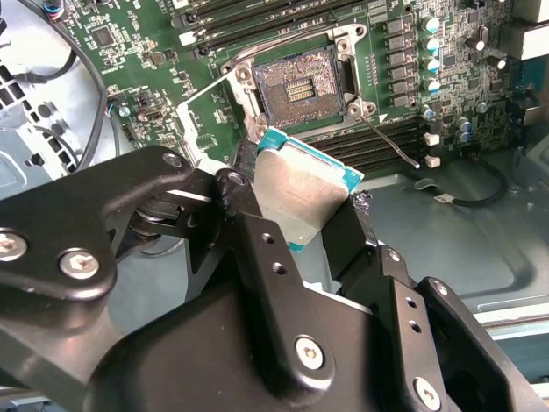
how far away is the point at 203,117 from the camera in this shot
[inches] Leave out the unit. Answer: 10.6
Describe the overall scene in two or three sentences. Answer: A black robotic gripper holds a metallic, chip-like piece with teal edges above an opened electronics chassis. Behind it is a green circuit board with a square processor socket, long slots and many small components. Cables run along the metal floor of the chassis.
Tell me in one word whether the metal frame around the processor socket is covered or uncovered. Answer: Uncovered
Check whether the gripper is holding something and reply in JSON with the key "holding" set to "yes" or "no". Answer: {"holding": "yes"}
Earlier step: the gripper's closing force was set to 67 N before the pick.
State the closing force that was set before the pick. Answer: 67 N
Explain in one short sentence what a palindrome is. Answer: A palindrome is a word or phrase that reads the same forwards and backwards.
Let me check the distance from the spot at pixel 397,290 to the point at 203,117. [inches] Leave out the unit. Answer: 8.4
